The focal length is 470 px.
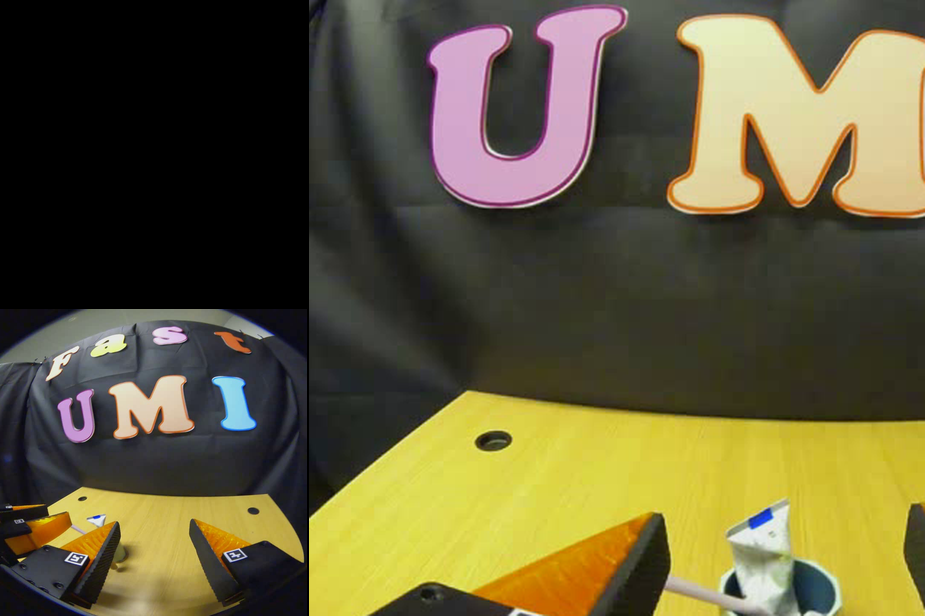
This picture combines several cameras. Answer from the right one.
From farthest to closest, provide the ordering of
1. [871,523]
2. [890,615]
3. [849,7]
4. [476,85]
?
[476,85], [849,7], [871,523], [890,615]

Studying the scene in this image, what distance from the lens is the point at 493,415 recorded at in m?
0.690

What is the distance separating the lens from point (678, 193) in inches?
21.99

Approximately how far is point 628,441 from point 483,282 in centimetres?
33.6

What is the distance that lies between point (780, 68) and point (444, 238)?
534 mm

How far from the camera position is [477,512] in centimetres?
45.9

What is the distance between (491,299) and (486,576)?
44.4 cm

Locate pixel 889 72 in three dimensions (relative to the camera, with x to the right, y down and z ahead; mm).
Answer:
(309, -353, 441)

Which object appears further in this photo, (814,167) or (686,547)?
(814,167)

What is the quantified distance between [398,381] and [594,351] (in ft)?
1.237

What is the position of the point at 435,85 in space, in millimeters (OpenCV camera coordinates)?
(-310, -363, 587)

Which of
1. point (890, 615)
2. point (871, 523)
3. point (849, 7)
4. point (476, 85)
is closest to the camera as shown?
point (890, 615)

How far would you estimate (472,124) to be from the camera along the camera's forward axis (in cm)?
59.1

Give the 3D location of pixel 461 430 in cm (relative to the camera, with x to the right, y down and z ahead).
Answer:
(-24.5, 19.4, 64.7)

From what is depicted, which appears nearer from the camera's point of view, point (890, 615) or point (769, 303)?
point (890, 615)

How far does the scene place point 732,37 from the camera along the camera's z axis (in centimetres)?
47.9

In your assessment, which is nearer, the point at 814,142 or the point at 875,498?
the point at 875,498

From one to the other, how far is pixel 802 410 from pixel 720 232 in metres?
0.324

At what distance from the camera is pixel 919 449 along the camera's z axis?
1.614 ft

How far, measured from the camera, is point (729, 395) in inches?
25.76

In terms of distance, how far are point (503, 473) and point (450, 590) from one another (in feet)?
1.601

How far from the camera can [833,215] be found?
20.44 inches

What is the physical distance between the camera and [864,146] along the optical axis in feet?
1.583
